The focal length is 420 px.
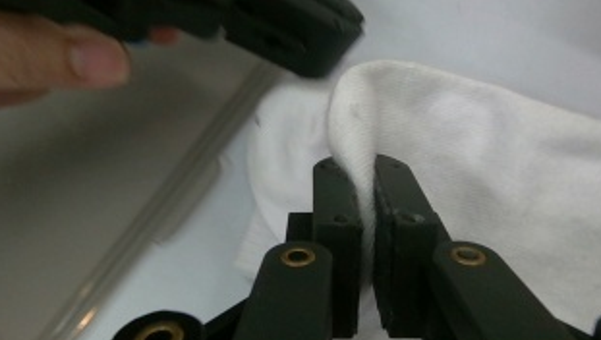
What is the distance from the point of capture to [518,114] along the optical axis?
128 millimetres

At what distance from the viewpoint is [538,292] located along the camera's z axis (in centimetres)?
9.8

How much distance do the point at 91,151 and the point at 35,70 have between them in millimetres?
106

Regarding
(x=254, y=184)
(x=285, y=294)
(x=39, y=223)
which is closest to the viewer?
(x=285, y=294)

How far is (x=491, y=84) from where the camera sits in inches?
5.78

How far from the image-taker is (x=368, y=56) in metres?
0.17

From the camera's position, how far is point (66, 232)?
7.92 inches

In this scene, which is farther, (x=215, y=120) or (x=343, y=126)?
(x=215, y=120)

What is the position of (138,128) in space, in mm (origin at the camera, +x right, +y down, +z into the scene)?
(-78, -20, 208)

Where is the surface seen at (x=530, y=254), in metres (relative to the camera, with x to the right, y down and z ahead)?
(0.058, 0.021, 0.103)

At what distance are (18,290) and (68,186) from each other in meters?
0.05

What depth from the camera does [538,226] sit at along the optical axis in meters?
0.11

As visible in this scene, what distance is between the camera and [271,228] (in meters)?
0.15

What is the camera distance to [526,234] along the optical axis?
10.6cm

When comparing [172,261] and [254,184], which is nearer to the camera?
[254,184]

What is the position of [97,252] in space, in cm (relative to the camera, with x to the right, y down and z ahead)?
(-8.9, 3.6, 19.0)

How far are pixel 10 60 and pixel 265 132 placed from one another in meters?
0.08

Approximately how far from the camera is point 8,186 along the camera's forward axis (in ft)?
0.75

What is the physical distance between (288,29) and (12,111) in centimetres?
20.4

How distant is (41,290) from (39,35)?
0.430ft

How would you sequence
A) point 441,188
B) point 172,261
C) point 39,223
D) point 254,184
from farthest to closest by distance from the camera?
point 39,223, point 172,261, point 254,184, point 441,188

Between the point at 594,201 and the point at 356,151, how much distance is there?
0.06 metres

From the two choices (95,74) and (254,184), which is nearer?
(95,74)
